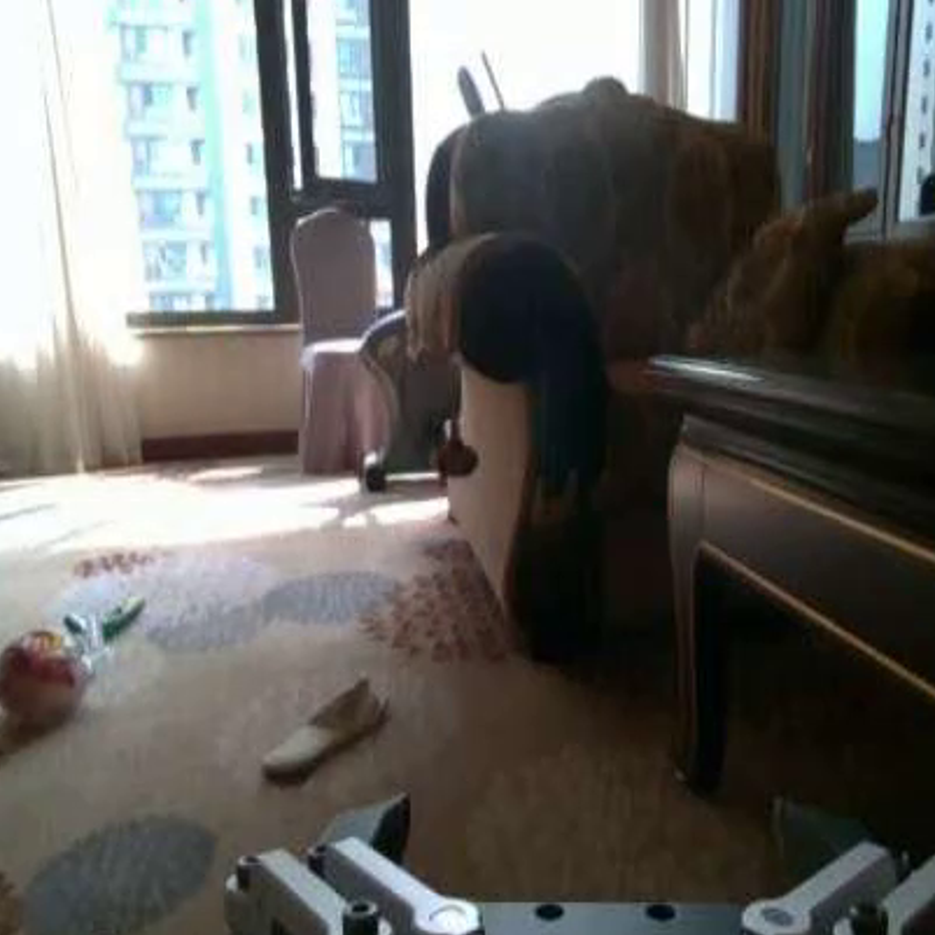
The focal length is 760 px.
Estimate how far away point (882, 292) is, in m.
1.67
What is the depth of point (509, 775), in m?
1.24
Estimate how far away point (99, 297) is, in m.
3.46
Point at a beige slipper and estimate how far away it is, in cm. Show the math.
Position in the image: (357, 709)
Opposite edges: (263, 773), (378, 698)
Apparent size = √((378 − 263)² + (773 − 698)²) = 137 px
True size ≈ 23.2 cm
Depth = focal length × true size / apparent size = 760 × 23.2 / 137 = 128.7 cm
